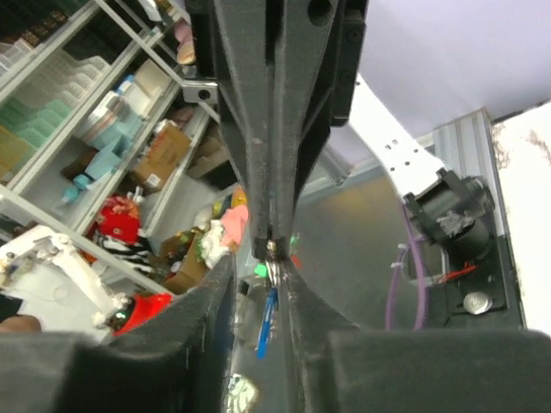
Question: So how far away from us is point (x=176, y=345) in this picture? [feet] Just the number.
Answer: 0.2

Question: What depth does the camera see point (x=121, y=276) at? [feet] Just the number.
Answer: 6.7

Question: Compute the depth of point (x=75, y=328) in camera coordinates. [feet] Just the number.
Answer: 7.0

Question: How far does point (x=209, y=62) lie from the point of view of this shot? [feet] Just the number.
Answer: 0.6

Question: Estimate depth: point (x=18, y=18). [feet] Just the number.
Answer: 6.9

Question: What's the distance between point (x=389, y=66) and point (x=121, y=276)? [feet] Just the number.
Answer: 5.9

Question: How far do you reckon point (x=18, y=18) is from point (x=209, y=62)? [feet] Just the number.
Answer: 8.3

